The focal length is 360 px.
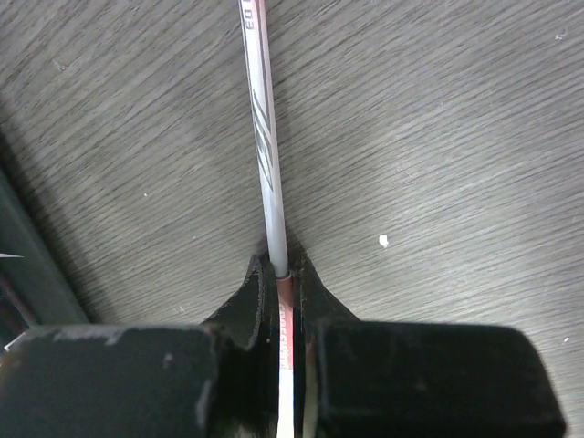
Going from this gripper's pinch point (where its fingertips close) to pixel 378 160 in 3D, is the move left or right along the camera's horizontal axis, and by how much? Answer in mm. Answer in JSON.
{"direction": "right", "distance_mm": 33}

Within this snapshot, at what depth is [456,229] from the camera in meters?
0.134

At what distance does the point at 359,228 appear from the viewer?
0.456 feet

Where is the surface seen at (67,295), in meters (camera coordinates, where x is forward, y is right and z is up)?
(0.155, -0.098, -0.032)

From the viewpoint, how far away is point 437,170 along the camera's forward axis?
0.403ft

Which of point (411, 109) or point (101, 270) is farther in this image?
point (101, 270)

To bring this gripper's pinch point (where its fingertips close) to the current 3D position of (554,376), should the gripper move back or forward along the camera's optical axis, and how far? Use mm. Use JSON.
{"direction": "forward", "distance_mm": 19}

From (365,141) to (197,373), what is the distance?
10.2 cm

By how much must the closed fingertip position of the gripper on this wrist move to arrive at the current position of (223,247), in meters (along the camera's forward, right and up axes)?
(0.003, -0.026, 0.007)

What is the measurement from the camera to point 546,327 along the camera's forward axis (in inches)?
6.03

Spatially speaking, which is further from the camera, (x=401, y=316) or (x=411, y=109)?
(x=401, y=316)

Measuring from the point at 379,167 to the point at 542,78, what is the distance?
0.053 m

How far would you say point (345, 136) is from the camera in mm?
121

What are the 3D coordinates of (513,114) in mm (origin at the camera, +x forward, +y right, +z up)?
(110, 69, 33)

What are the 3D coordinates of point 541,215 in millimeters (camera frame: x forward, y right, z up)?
(127, 89, 2)

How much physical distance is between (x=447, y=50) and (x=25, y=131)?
151 millimetres

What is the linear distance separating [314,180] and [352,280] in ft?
0.162

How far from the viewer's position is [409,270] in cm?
14.6

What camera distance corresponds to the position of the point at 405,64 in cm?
10.7

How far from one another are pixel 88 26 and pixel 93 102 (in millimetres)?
25

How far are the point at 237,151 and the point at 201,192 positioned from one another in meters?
0.024

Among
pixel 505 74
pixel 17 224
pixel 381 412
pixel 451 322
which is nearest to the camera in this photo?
pixel 381 412

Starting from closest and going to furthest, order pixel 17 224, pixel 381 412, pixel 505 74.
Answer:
pixel 381 412 < pixel 505 74 < pixel 17 224

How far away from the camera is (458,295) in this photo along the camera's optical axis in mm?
150

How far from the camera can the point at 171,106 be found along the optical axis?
12.3cm

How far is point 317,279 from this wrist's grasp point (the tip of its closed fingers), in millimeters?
36

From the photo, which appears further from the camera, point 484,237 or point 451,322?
point 451,322
